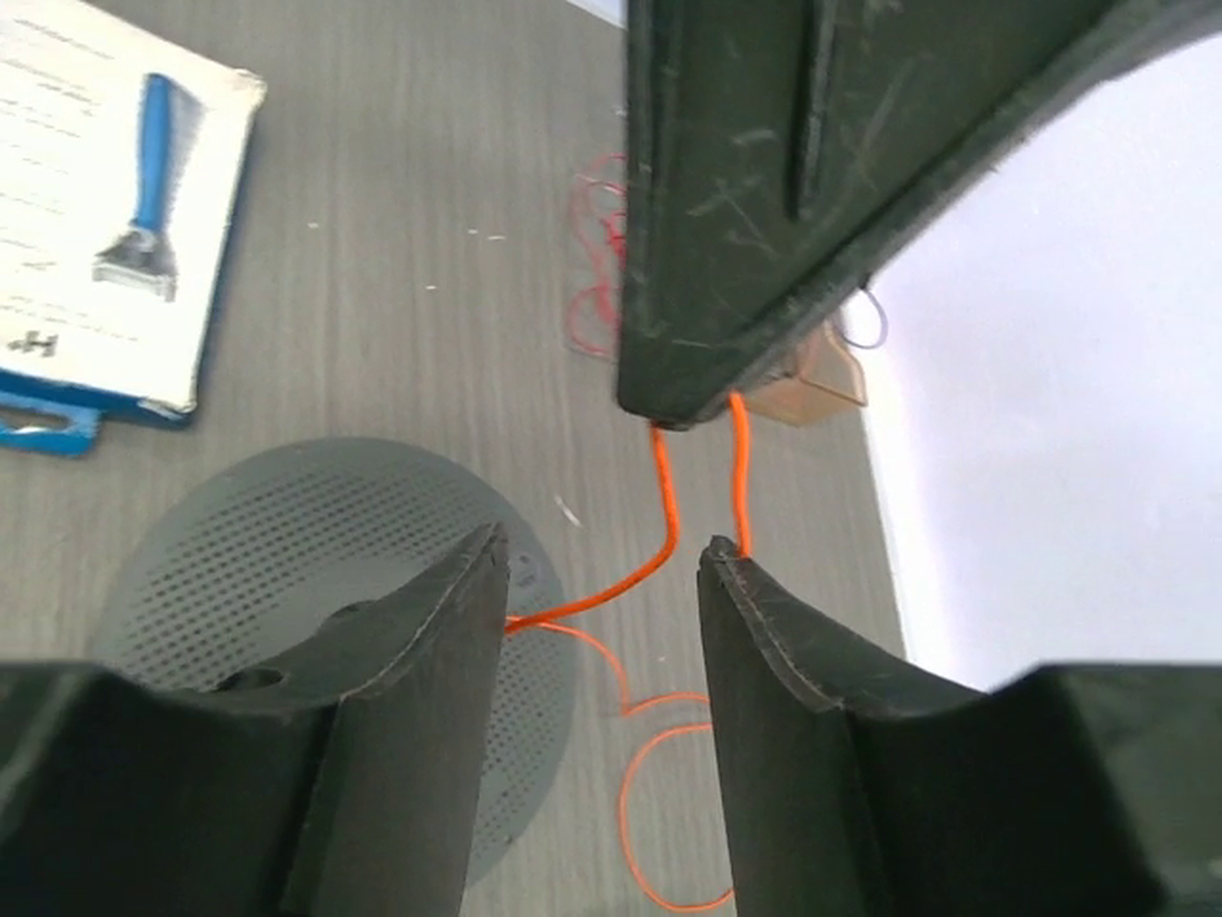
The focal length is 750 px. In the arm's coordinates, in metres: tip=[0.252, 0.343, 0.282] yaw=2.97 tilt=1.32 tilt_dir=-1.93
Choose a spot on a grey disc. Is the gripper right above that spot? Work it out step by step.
Grey disc: at (316, 526)
Where the gripper would land: (273, 666)
Error right in the picture ≈ -0.007 m (measured parallel to the ground, though from here the point appears right of the landing spot)
Error up in the picture ≈ 0.051 m
Picture right, in the arm's axes = (cos(yaw), sin(yaw)) = (cos(2.97), sin(2.97)) = (-0.985, 0.171)
Picture up, in the arm's axes = (-sin(yaw), cos(yaw)) = (-0.171, -0.985)
Move = error right × picture right + error up × picture up = -0.007 × (-0.985, 0.171) + 0.051 × (-0.171, -0.985) = (-0.002, -0.051) m
Target = tip + move = (0.252, 0.343) + (-0.002, -0.051) = (0.250, 0.292) m
Length of the move = √((-0.002)² + (-0.051)²) = 0.051 m
Lined up (within 0.02 m)? 0.051 ≥ 0.02, so no
